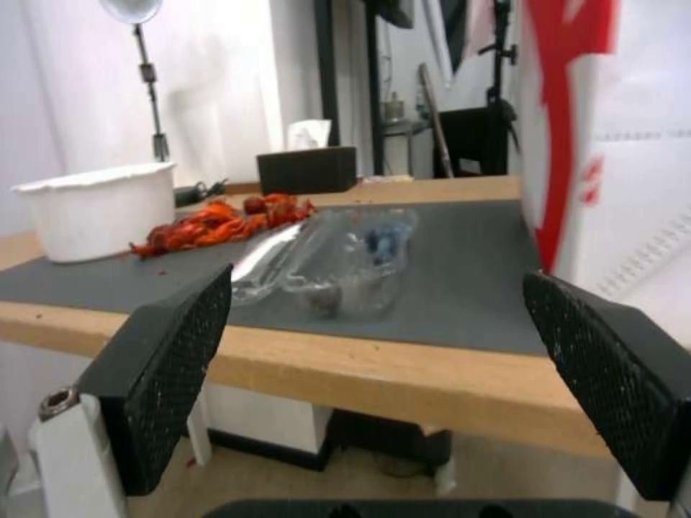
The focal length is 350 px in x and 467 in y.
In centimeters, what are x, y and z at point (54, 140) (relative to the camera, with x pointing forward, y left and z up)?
(121.8, 102.0, 31.8)

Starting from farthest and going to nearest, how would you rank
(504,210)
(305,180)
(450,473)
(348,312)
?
1. (450,473)
2. (305,180)
3. (504,210)
4. (348,312)

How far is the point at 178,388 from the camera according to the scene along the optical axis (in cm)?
8.7

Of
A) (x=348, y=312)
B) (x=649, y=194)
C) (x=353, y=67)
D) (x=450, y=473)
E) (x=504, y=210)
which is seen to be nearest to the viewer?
(x=649, y=194)

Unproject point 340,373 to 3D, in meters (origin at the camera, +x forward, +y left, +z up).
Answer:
(0.228, 0.003, -0.055)

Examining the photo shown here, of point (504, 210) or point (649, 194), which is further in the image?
point (504, 210)

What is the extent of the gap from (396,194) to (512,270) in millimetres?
394

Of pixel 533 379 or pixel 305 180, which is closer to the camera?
pixel 533 379

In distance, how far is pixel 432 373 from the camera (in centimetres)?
21.5

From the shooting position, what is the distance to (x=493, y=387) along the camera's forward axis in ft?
0.649

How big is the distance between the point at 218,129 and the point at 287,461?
87.7 cm

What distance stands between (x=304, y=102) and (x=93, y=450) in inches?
41.69

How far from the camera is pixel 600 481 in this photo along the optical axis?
41.62 inches

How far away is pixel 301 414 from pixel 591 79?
1134 millimetres

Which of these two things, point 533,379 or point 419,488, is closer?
point 533,379

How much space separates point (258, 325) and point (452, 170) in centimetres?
258.9

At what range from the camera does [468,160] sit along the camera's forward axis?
2556 mm

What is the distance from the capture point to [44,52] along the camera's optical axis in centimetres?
115.7

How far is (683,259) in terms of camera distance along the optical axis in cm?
18.9

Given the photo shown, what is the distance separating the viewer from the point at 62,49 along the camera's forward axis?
113.1 centimetres

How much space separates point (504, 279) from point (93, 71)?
4.337ft

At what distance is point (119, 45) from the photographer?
41.42 inches

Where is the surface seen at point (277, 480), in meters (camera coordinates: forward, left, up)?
(1.202, 0.233, -0.568)
